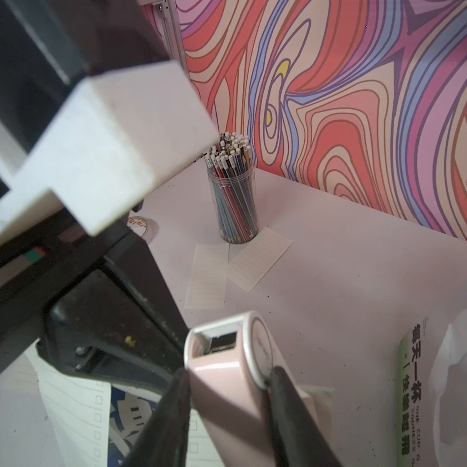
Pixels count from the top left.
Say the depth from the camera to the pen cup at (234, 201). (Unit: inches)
Its depth is about 18.6 inches.
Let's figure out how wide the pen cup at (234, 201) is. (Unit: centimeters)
Best guess: 7.2 centimeters.
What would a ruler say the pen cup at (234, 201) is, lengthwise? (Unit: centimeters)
20.0 centimeters or so.
